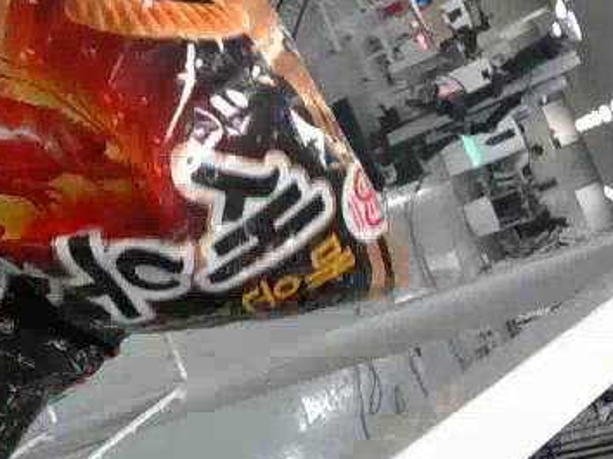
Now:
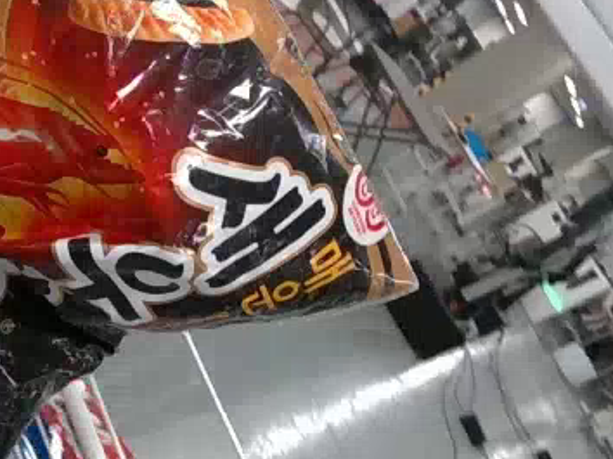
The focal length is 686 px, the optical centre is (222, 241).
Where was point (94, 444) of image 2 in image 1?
out of view
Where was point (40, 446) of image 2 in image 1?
out of view
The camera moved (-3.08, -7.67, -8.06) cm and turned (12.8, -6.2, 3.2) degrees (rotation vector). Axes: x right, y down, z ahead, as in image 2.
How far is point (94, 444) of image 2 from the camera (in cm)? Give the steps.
Match in image 1: out of view, so can't triangulate
Estimated depth ≈ 45.2 cm
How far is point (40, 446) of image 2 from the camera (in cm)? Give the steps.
Match in image 1: out of view, so can't triangulate
Estimated depth ≈ 44.8 cm
